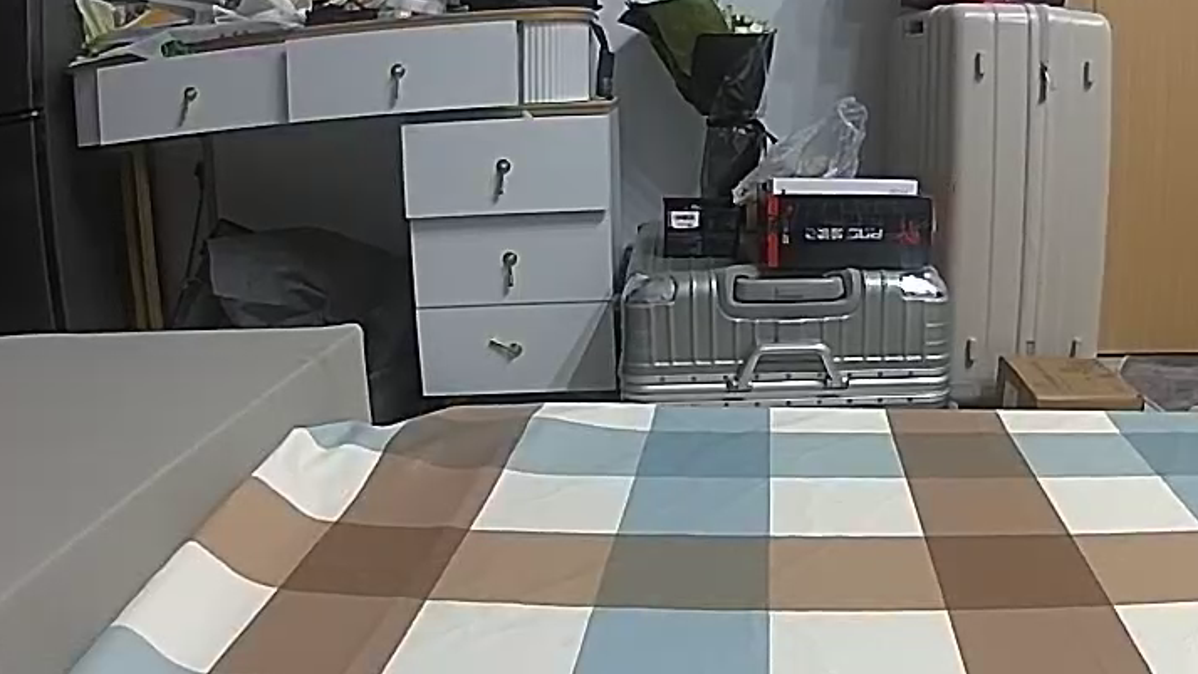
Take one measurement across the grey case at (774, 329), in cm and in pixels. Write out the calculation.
Physical size: about 47.1 cm
Edges: (623, 322), (948, 337)
Apparent size = sqrt((948 - 623)^2 + (337 - 322)^2) = 325 px
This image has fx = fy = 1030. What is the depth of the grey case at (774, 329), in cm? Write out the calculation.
Depth = focal length * physical size / apparent size = 1030 * 47.1 / 325 = 149.3 cm
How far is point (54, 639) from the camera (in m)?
0.29
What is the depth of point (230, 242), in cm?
179.0
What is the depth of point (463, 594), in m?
0.39
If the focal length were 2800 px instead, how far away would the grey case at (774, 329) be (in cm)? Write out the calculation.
Depth = focal length * physical size / apparent size = 2800 * 47.1 / 325 = 405.8 cm
